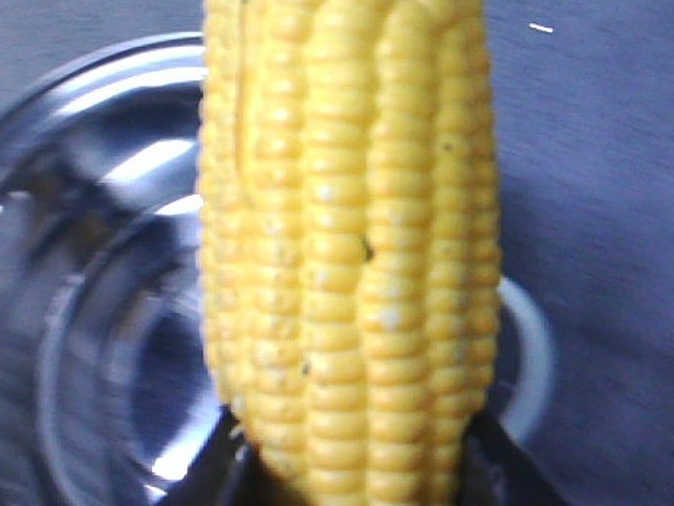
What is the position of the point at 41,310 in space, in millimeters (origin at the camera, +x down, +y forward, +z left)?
(27, 340, 139)

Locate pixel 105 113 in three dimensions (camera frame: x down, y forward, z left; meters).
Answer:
(-0.063, 0.328, 0.105)

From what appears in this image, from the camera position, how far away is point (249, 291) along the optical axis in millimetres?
92

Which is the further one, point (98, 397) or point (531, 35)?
point (531, 35)

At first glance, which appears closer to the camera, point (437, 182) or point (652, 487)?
point (437, 182)

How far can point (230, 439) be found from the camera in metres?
0.100

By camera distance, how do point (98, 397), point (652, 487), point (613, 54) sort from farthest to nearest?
1. point (613, 54)
2. point (98, 397)
3. point (652, 487)

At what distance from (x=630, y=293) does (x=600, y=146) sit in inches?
3.55

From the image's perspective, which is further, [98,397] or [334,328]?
[98,397]

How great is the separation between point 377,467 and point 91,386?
286 millimetres

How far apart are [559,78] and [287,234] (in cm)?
38.0

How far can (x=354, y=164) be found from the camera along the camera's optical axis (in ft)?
0.291

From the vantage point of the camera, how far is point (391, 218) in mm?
88

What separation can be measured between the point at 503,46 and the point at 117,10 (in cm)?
30.4

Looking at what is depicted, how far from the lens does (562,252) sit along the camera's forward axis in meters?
0.374

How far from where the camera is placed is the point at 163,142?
1.125ft

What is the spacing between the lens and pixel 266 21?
92 millimetres

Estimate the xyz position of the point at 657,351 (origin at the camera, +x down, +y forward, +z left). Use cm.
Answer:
(4.6, 33.8, -15.1)

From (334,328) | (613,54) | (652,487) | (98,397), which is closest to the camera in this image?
(334,328)

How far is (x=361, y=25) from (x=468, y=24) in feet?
0.050

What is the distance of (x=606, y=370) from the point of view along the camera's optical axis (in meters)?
0.339

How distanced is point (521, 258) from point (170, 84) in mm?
197

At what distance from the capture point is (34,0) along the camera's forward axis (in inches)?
23.59
